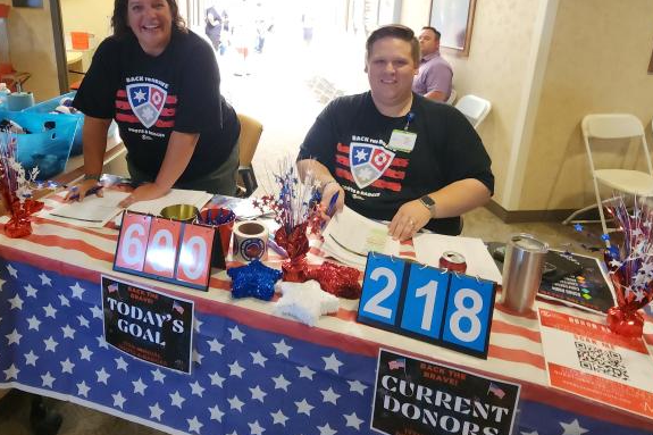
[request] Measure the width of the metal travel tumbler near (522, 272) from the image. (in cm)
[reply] 9.3 cm
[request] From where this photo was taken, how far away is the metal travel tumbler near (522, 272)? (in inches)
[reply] 54.2 in
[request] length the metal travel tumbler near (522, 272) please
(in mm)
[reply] 197 mm
